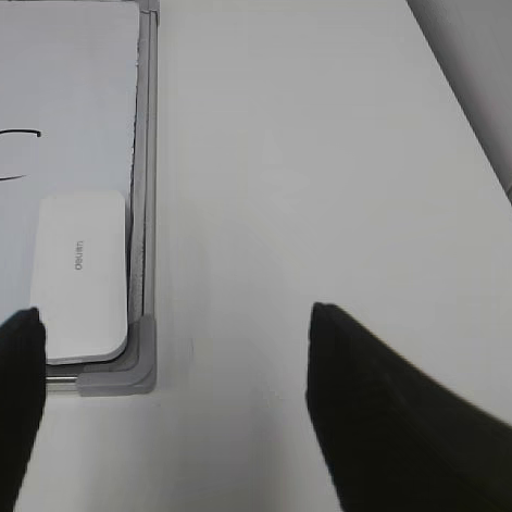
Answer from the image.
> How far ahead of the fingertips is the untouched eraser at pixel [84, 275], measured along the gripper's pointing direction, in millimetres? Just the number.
211
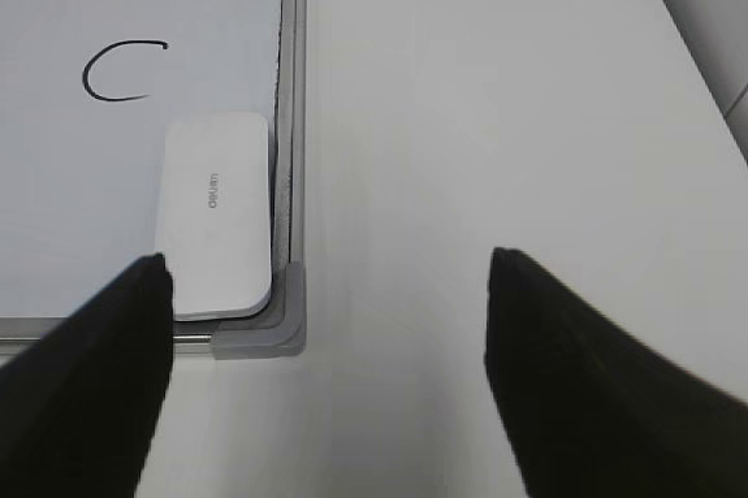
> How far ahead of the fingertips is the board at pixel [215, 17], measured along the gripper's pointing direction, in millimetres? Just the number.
384
